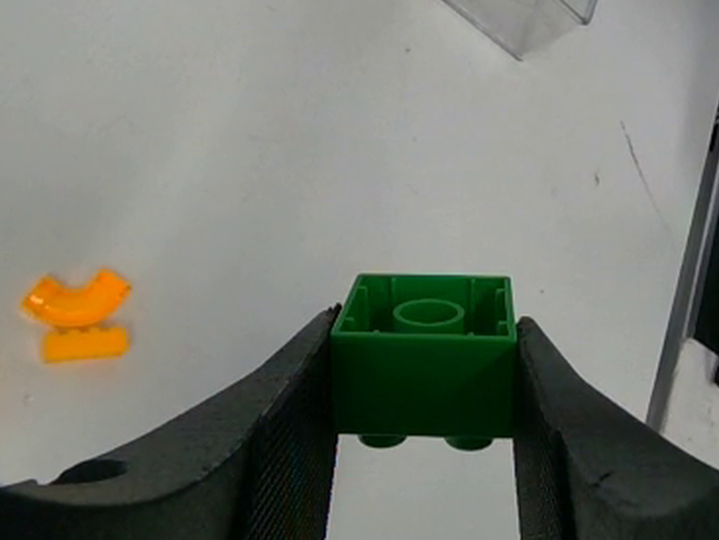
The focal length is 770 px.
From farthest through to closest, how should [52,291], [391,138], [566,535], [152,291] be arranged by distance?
[391,138] > [152,291] > [52,291] > [566,535]

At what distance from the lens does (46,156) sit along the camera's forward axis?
35.9 centimetres

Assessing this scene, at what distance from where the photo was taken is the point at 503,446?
428 millimetres

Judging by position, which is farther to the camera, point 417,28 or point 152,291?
point 417,28

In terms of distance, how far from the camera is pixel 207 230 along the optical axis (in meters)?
0.383

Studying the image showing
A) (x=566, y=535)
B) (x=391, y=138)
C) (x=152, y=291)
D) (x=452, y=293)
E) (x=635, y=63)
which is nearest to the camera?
(x=566, y=535)

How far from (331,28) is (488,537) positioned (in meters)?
0.296

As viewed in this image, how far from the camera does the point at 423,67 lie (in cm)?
46.4

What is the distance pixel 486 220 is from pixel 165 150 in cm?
18.7

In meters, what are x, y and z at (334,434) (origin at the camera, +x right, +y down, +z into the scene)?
(-0.004, 0.028, 0.135)

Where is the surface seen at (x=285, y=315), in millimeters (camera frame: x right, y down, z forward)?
(-35, 22, 390)

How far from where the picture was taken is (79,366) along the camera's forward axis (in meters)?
0.345

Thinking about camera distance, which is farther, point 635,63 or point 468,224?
point 635,63

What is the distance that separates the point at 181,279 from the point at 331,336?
9.93 inches

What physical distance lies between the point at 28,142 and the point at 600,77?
0.374m

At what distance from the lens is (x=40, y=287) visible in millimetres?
340

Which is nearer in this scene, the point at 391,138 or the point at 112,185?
the point at 112,185

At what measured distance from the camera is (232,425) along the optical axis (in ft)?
0.306

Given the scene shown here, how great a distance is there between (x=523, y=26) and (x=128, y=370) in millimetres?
308

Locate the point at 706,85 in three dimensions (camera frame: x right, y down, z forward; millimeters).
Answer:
(282, -151, 590)

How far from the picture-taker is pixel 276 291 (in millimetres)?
391

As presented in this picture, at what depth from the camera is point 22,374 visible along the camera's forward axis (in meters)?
0.335

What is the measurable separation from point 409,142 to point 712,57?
0.323 metres
